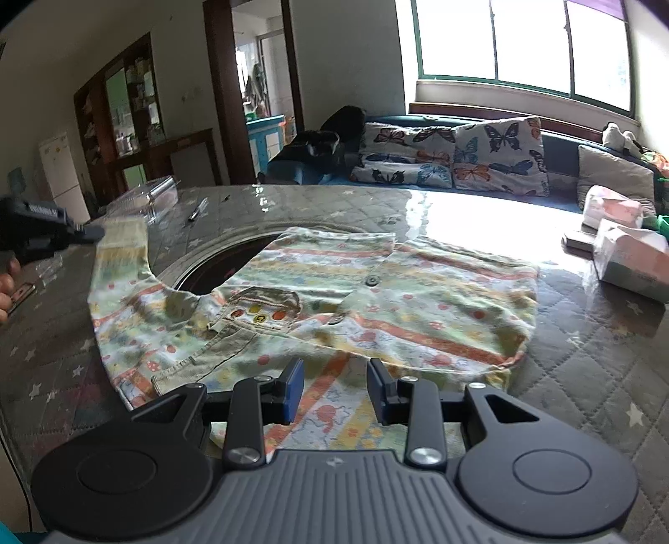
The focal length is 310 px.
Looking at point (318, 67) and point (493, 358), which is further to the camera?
point (318, 67)

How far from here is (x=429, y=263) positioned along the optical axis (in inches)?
13.11

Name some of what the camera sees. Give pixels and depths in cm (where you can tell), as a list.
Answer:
- quilted table (586, 356): 19.7 cm
- clear plastic box (142, 199)
- pen (197, 214): 55.7 cm
- round dark inset (226, 268): 38.2 cm

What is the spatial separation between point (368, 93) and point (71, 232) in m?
2.083

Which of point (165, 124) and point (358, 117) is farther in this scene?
point (165, 124)

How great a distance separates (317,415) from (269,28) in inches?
188.13

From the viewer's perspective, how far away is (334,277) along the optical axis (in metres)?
0.335

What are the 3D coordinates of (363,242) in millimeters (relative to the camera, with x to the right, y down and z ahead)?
(36, -61, 391)

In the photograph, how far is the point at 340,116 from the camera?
1.750 m

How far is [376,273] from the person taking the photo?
0.326 meters

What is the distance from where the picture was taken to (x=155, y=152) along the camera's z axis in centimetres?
210.8

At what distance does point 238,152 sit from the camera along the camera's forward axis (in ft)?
8.333

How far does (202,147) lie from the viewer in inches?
97.15

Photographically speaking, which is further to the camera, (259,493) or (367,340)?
(367,340)

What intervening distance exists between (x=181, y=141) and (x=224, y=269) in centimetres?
253.1

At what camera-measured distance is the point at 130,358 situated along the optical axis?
0.790ft

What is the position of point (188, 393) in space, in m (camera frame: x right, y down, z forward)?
(-0.044, 0.031, 0.083)

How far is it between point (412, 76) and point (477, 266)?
233.2cm
